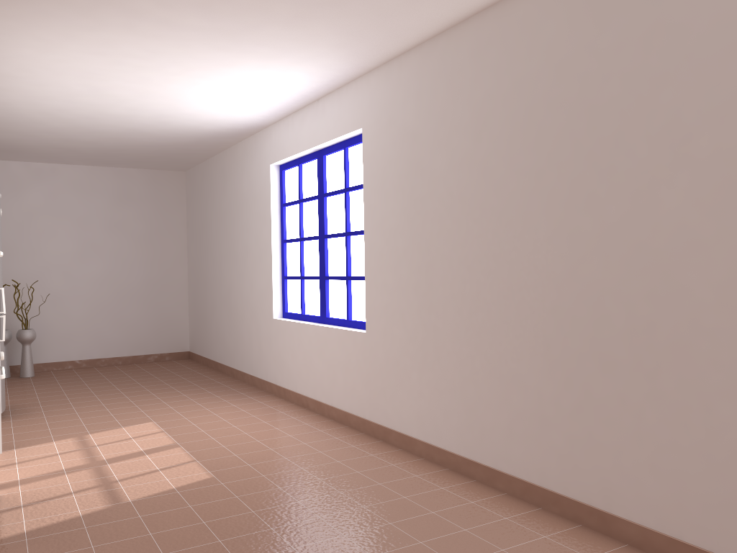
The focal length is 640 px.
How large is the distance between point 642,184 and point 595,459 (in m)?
1.19

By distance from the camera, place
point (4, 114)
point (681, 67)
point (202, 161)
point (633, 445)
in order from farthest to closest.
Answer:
point (202, 161) → point (4, 114) → point (633, 445) → point (681, 67)

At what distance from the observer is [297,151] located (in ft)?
17.7

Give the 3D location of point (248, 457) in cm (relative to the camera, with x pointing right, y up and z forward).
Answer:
(-74, -112, 396)

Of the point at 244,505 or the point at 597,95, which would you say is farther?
the point at 244,505

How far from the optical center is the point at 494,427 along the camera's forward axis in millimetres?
3337

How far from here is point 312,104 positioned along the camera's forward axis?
16.9ft

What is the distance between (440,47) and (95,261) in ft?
19.2

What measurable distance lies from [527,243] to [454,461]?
1.35 metres

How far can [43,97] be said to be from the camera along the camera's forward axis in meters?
4.83

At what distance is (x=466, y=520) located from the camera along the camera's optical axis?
9.57 ft

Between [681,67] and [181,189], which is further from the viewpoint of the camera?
[181,189]

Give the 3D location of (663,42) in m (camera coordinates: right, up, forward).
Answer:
(1.14, 0.90, 2.46)

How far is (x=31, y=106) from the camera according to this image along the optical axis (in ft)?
16.7

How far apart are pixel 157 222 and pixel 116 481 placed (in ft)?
17.4

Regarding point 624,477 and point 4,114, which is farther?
point 4,114

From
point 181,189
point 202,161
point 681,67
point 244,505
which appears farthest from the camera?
point 181,189

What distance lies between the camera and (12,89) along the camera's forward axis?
4.61 meters

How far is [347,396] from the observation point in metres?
4.72

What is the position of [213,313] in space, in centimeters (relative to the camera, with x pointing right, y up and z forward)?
(-184, -44, 757)

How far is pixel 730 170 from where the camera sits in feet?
7.36

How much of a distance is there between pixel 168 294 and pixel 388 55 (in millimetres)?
5420

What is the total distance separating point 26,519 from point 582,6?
346 cm
